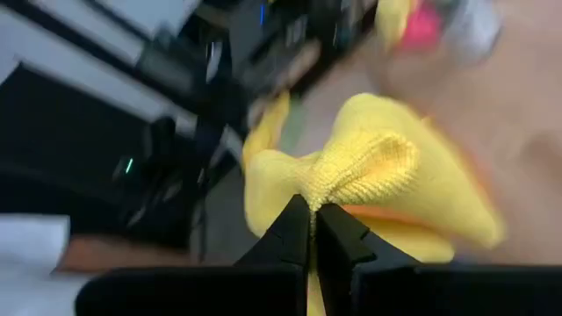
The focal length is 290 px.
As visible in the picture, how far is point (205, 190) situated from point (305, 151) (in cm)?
44.6

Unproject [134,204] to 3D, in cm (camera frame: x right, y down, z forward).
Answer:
(-39.2, 11.6, 73.5)

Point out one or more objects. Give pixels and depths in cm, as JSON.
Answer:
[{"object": "towel", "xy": [373, 175], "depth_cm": 11.1}]

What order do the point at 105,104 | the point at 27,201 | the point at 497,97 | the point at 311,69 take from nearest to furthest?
the point at 497,97 < the point at 311,69 < the point at 27,201 < the point at 105,104

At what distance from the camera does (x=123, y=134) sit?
237.9 centimetres

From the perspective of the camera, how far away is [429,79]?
0.531 metres

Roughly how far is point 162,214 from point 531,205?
2.504 feet

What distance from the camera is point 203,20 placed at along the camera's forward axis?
2.788 metres

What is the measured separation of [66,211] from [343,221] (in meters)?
2.410

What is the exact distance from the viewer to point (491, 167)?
15.52 inches

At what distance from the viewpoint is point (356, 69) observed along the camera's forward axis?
696 mm

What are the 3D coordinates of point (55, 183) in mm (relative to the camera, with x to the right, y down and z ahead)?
(-1597, 170, 1957)

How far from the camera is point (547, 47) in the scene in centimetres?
40.8

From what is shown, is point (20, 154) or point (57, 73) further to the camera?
point (57, 73)

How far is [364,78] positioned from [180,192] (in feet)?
1.875

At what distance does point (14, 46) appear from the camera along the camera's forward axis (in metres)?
2.083

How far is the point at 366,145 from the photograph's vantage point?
112 millimetres

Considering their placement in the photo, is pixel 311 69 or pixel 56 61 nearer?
pixel 311 69
